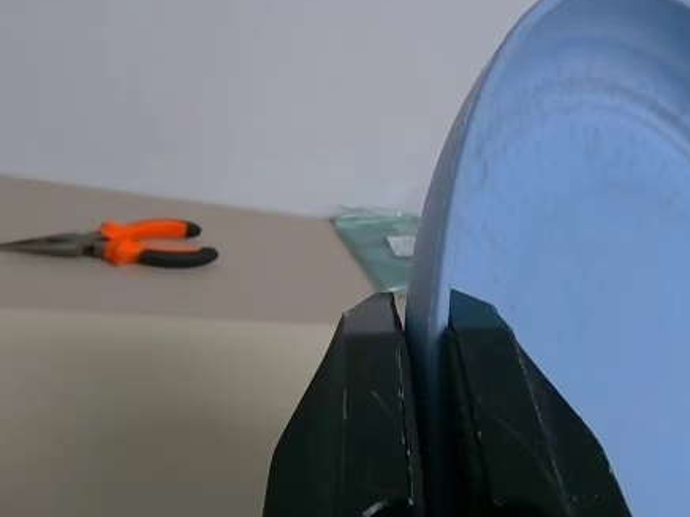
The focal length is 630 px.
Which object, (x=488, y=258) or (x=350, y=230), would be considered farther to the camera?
(x=350, y=230)

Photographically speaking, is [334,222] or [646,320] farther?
[334,222]

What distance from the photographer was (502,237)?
0.420ft

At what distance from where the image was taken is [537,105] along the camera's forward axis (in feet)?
0.461

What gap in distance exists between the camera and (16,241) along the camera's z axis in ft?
1.517

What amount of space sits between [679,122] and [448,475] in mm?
153

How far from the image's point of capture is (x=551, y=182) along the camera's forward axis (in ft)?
0.469

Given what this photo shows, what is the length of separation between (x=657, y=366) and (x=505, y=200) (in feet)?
0.211

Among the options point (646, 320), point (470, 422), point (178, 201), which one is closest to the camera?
point (470, 422)

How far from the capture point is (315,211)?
0.682 metres

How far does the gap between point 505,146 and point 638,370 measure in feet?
0.213

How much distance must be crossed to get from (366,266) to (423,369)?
541 mm

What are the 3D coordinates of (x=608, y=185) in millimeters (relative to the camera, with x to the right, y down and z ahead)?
(68, -19, 159)

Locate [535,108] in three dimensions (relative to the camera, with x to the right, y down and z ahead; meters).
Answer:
(0.043, -0.034, 0.141)

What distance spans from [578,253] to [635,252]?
0.026 m

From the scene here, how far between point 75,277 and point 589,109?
1.289 ft

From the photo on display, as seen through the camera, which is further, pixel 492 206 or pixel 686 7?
pixel 686 7

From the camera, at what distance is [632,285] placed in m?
0.157

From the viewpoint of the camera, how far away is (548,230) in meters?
0.139

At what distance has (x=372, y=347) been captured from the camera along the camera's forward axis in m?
0.075

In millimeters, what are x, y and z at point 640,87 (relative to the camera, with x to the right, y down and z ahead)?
(81, -47, 169)

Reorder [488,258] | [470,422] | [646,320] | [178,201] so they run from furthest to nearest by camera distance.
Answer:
[178,201] → [646,320] → [488,258] → [470,422]

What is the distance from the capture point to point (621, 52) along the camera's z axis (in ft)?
0.530
